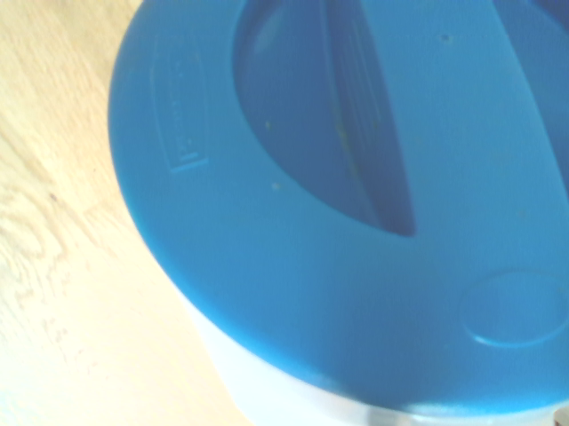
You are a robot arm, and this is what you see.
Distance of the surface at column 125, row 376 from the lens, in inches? 15.2 in
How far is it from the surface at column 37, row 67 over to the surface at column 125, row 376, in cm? 21.7 cm
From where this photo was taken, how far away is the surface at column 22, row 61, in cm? 29.3 cm
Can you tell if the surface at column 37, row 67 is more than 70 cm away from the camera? No
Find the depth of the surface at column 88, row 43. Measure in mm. 299 mm
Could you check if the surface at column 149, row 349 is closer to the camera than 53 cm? Yes
